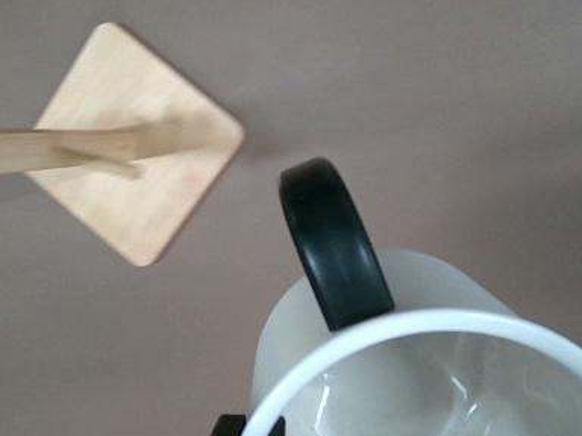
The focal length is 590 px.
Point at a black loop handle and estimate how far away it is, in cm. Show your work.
Location: (331, 239)
Edge pixels: (301, 163), (362, 320)
Span in the image = sqrt((362 - 301)^2 + (320 - 163)^2) = 168 px
Real span: about 3.7 cm
Distance from the camera = focal length * real span / span in the image = 590 * 3.7 / 168 = 13.0 cm
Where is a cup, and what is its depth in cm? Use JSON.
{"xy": [411, 388], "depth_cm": 20.2}
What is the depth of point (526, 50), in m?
0.450
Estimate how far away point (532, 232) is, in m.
0.473
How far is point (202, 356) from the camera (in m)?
0.553
